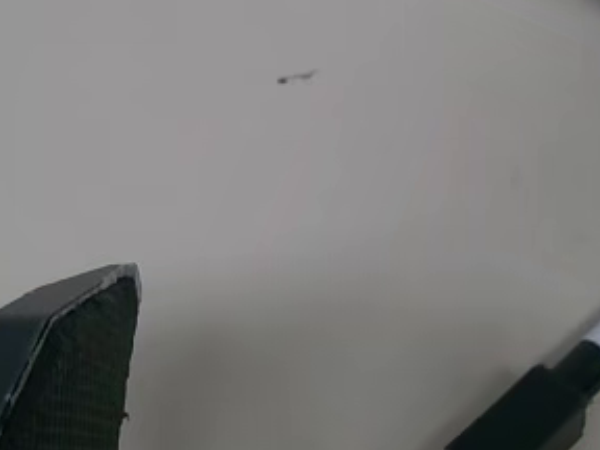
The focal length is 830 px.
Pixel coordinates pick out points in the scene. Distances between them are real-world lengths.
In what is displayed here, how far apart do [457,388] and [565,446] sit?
0.022 metres

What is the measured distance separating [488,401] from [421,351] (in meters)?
0.016

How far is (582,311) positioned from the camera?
15.1cm

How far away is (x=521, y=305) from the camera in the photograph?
155mm

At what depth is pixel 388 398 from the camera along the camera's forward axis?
5.75 inches

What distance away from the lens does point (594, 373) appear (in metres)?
0.137

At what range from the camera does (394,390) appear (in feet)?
0.482

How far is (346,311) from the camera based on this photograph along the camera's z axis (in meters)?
0.160

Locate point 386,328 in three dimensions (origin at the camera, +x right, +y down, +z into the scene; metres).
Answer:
(0.016, 0.019, 0.156)

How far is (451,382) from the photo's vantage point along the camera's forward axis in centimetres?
14.6

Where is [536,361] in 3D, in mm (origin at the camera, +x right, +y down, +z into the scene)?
(42, 24, 145)

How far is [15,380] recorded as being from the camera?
69 mm

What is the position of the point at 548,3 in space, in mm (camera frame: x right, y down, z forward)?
(66, -59, 217)

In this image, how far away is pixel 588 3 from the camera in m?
0.214
